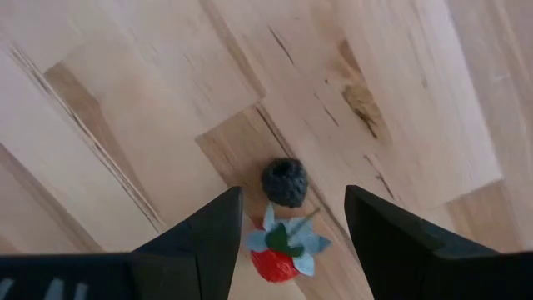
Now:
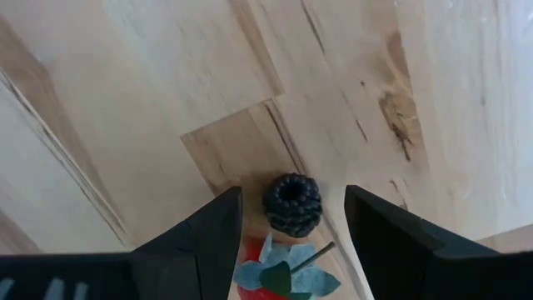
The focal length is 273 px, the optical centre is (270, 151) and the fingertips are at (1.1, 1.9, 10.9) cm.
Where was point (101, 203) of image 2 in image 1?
[139, 198]
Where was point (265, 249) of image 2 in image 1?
[267, 219]
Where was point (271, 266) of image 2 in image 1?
[273, 230]
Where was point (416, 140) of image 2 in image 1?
[378, 120]
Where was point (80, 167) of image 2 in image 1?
[122, 172]
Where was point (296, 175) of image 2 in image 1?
[286, 158]
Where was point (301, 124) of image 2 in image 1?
[284, 117]
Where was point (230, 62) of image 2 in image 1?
[224, 78]
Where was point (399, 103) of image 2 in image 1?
[357, 92]
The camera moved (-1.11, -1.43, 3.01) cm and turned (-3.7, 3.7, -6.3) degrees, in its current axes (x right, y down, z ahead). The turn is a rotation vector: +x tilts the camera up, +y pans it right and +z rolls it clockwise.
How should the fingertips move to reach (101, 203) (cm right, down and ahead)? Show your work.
In image 1: (139, 198)
Lens distortion: small
Without the rotation = (139, 198) rotated by (3.7, -3.7, 6.3) degrees = (114, 165)
Shift in y = 165 − 203 = -38 px
Pixels from centre = 165 − 151 = 14 px
Depth = (focal length × move down − pixels from centre × move ahead) ÷ shift = (273 × (-1.43) − 14 × 3.01) ÷ (-38) = (-390.39 − 42.14) ÷ (-38) = -432.53 ÷ (-38) = 11.4 cm
Right of the camera = (x − centre x) × depth ÷ focal length = (101 − 270) × 11.4 ÷ 273 = -7.1 cm
Down from the camera = (y − centre y) × depth ÷ focal length = (203 − 151) × 11.4 ÷ 273 = 2.2 cm
From the fingertips = (right, down, depth) − fingertips = (-7.1, 2.2, 11.4) − (1.1, 1.9, 10.9) = (-8.2, 0.3, 0.5) cm
Between the fingers? no
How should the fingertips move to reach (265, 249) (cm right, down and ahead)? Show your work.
In image 1: (267, 219)
Lens distortion: small
Without the rotation = (267, 219) rotated by (3.7, -3.7, 6.3) degrees = (243, 199)
Shift in y = 199 − 249 = -50 px
Pixels from centre = 199 − 151 = 48 px
Depth = (focal length × move down − pixels from centre × move ahead) ÷ shift = (273 × (-1.43) − 48 × 3.01) ÷ (-50) = (-390.39 − 144.48) ÷ (-50) = -534.87 ÷ (-50) = 10.7 cm
Right of the camera = (x − centre x) × depth ÷ focal length = (265 − 270) × 10.7 ÷ 273 = -0.2 cm
Down from the camera = (y − centre y) × depth ÷ focal length = (249 − 151) × 10.7 ÷ 273 = 3.8 cm
From the fingertips = (right, down, depth) − fingertips = (-0.2, 3.8, 10.7) − (1.1, 1.9, 10.9) = (-1.3, 1.9, -0.2) cm
Between the fingers? no
